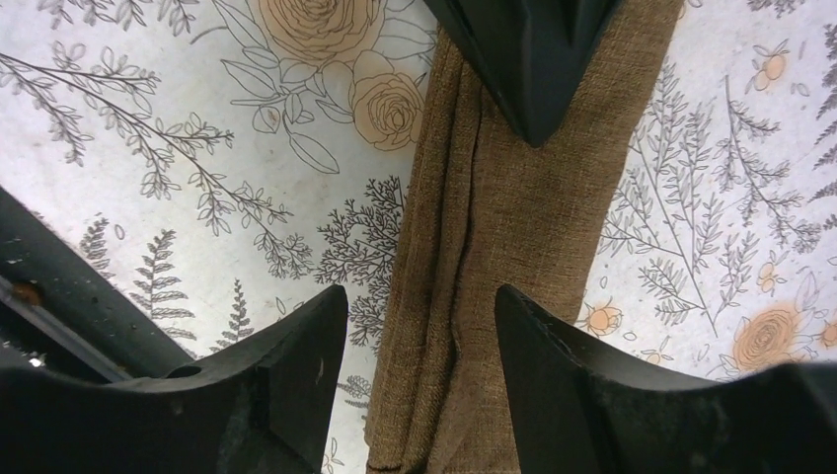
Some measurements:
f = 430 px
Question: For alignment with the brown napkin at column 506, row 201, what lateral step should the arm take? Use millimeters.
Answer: Right by 32 mm

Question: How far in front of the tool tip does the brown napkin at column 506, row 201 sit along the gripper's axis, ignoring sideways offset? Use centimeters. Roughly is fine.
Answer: Around 3 cm

